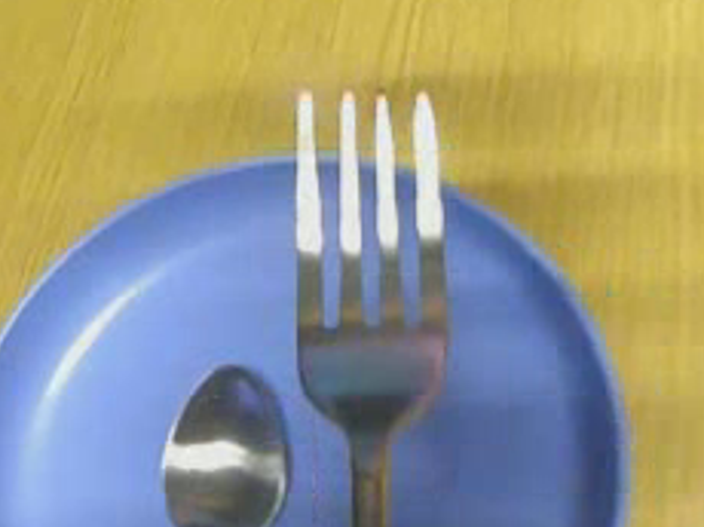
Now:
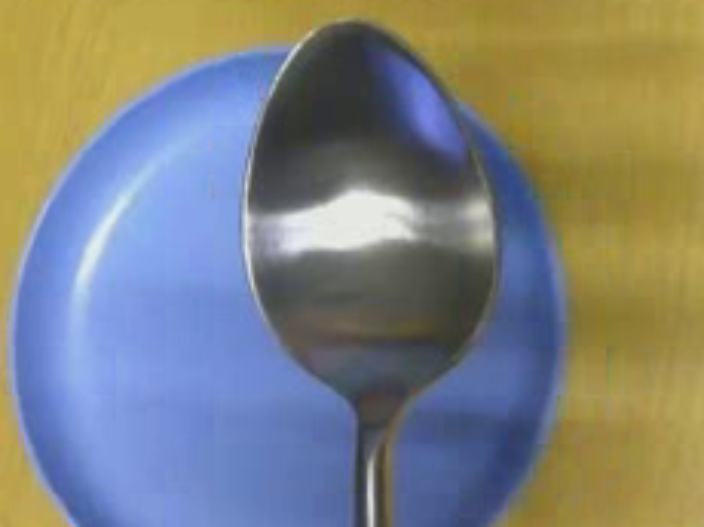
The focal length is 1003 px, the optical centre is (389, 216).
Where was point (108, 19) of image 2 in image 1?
[77, 134]
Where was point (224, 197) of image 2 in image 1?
[199, 325]
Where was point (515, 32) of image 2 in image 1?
[528, 147]
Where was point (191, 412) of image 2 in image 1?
out of view
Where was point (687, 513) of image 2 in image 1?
out of view
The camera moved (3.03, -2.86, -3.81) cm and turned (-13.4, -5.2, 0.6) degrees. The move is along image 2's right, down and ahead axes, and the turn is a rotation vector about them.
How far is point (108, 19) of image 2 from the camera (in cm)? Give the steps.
Match in image 1: (77, 134)
Lens distortion: too large to triangulate
Estimated depth ≈ 41.3 cm
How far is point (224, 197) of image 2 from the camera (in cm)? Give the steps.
Match in image 1: (199, 325)
Lens distortion: too large to triangulate
Estimated depth ≈ 35.9 cm
